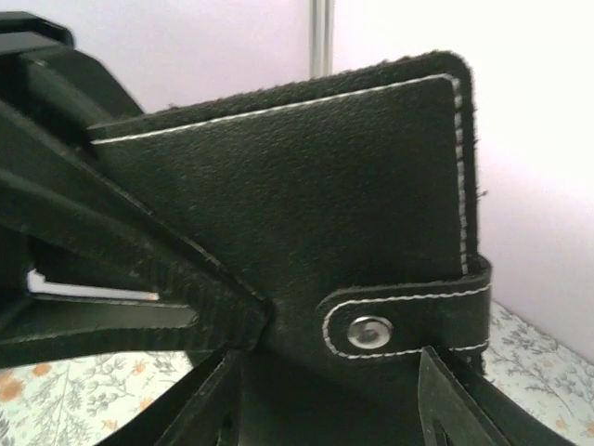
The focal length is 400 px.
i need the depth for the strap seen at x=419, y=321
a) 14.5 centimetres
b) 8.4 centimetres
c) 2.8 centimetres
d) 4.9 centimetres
b) 8.4 centimetres
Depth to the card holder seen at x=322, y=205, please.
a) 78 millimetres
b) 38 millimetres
a) 78 millimetres
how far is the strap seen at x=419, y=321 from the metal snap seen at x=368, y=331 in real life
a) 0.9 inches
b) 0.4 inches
b) 0.4 inches
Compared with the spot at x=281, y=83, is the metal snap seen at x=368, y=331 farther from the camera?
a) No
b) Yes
a) No
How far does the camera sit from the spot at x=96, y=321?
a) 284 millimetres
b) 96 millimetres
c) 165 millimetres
b) 96 millimetres
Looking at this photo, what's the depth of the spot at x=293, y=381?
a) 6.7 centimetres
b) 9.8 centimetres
b) 9.8 centimetres
